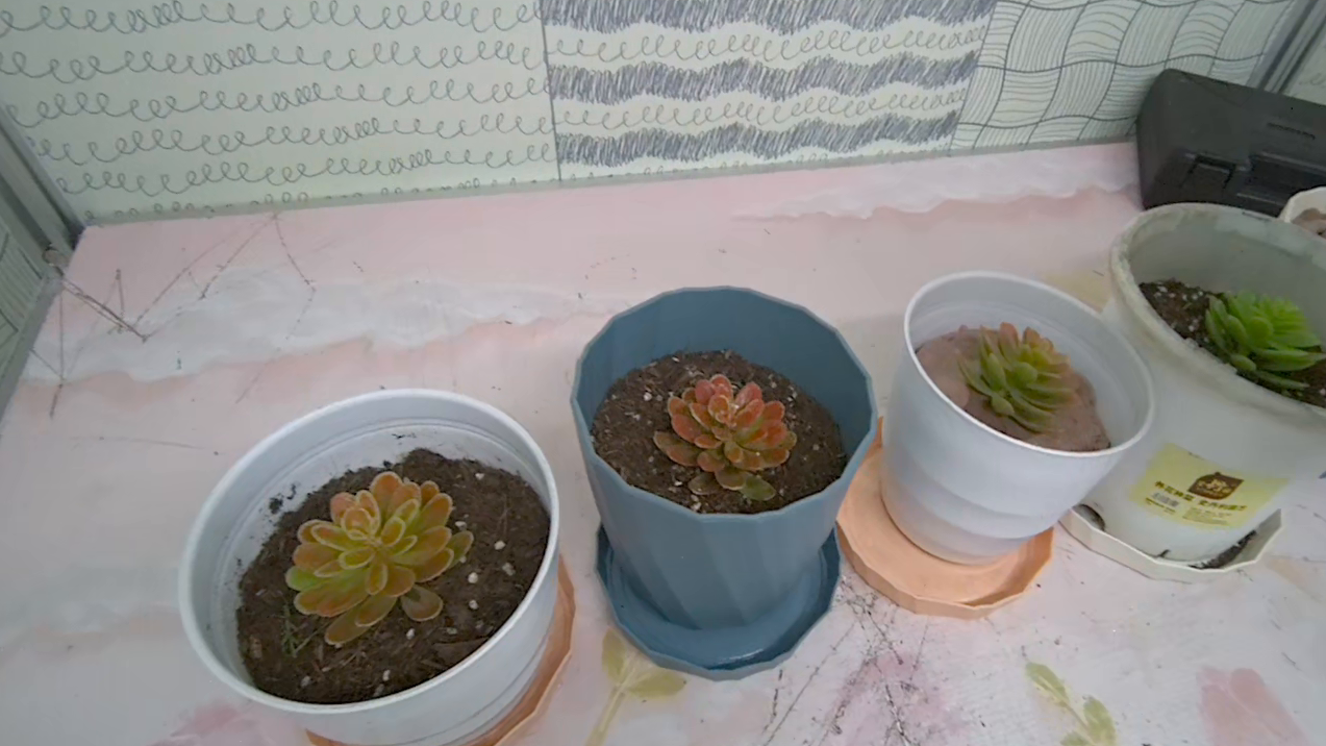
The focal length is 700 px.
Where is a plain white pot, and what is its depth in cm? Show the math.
Position in the image: (974, 488)
Endpoints: (904, 327), (1079, 499)
Apparent size = √((1079 − 904)² + (499 − 327)²) = 245 px
True size ≈ 12.1 cm
Distance = focal length × true size ÷ apparent size = 700 × 12.1 ÷ 245 = 34.6 cm
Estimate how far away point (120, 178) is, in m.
0.550
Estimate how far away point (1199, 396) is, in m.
0.341
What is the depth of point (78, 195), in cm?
55.1
